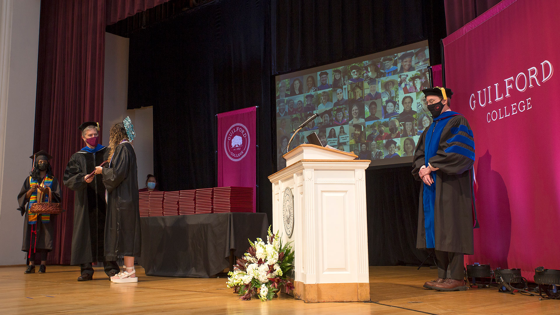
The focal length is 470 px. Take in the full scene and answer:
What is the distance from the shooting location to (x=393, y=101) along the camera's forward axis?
21.8 feet

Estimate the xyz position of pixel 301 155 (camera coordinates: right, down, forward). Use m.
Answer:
(0.15, -0.01, 3.17)

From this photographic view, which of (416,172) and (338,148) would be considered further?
(338,148)

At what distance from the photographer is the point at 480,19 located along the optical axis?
4199 mm

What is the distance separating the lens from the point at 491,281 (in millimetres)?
4008

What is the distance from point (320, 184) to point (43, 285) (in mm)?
3003

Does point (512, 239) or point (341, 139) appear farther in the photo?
point (341, 139)

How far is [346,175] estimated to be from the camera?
303 cm

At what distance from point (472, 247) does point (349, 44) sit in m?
4.28

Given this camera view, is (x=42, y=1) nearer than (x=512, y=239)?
No

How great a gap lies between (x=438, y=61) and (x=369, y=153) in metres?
1.58

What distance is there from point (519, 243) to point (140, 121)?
8.14m

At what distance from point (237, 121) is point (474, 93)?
494 centimetres

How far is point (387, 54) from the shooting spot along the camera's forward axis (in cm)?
678

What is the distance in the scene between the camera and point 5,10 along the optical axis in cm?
809

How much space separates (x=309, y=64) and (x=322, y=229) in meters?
4.93

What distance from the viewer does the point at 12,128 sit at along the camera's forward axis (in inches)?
313

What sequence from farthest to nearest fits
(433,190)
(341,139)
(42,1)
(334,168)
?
(42,1) > (341,139) > (433,190) > (334,168)

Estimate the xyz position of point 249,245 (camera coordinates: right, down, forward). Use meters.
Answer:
(-0.33, 0.94, 4.98)

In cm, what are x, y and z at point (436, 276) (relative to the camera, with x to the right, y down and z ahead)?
(168, 127, 500)

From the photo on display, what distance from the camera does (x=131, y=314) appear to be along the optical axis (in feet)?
8.27

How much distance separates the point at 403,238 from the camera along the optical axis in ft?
22.3

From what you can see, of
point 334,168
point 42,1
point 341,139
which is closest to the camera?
point 334,168
